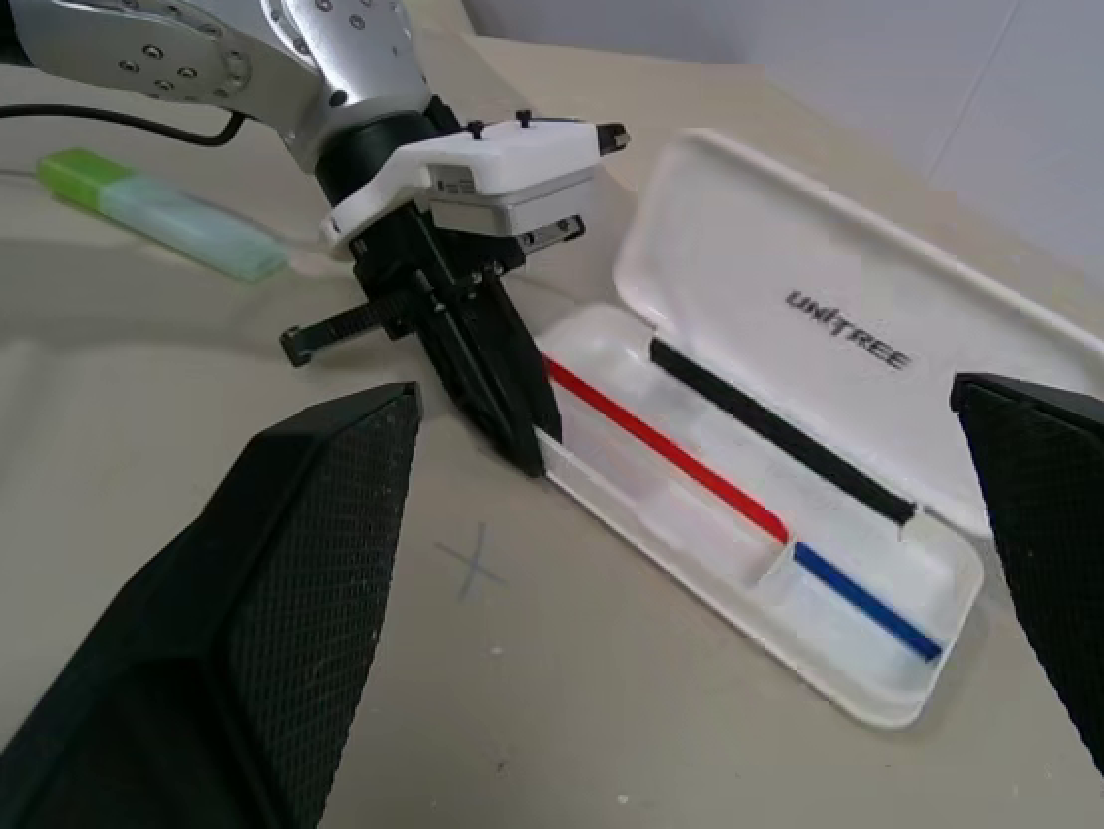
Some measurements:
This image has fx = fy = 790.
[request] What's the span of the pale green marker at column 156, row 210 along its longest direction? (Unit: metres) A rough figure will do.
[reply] It comes to about 0.11 m.
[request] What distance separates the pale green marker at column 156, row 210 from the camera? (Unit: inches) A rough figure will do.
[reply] Roughly 13 in from the viewpoint.
